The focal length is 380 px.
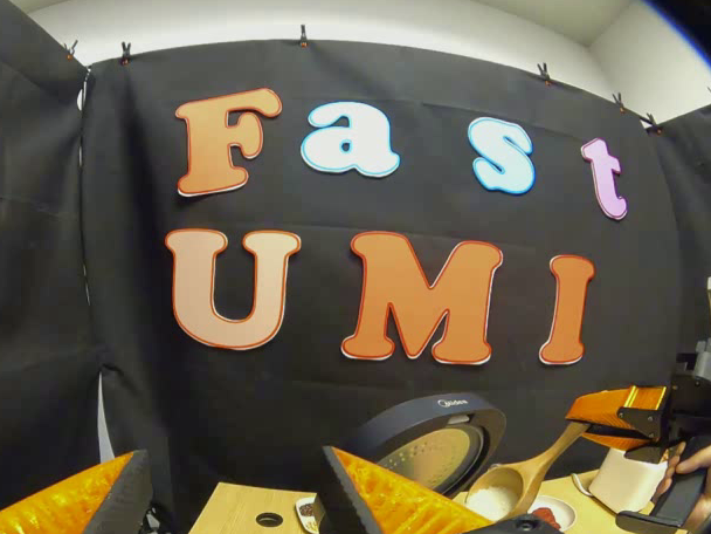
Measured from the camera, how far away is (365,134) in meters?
0.88

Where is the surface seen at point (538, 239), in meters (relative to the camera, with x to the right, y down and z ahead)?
(0.484, -0.088, 0.887)

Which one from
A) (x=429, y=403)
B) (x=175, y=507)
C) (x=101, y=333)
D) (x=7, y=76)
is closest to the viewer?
(x=429, y=403)

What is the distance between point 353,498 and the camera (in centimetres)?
10.6

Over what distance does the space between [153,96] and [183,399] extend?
3.129ft

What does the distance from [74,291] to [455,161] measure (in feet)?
3.29

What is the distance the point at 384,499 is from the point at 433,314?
29.55 inches

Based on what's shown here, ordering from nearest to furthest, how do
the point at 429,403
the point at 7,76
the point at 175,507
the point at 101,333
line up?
1. the point at 429,403
2. the point at 7,76
3. the point at 101,333
4. the point at 175,507

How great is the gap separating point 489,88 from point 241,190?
2.605ft

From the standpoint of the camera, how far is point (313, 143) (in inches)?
33.81

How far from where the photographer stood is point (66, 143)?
2.305 feet

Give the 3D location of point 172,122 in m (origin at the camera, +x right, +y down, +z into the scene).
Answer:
(-0.440, -0.446, 0.829)

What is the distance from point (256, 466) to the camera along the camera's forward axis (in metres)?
0.80

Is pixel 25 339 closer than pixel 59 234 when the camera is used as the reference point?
Yes

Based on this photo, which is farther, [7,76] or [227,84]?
[227,84]

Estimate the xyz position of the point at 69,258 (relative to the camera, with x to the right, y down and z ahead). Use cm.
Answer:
(-66.4, -3.9, 69.5)

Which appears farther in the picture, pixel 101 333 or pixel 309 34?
pixel 309 34

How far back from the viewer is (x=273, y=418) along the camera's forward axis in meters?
0.81

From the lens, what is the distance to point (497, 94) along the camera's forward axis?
933mm

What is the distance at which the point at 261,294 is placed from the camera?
32.17 inches

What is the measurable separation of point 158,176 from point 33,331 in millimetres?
526

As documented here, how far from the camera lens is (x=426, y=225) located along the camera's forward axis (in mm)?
859

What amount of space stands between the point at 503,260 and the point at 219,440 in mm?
867
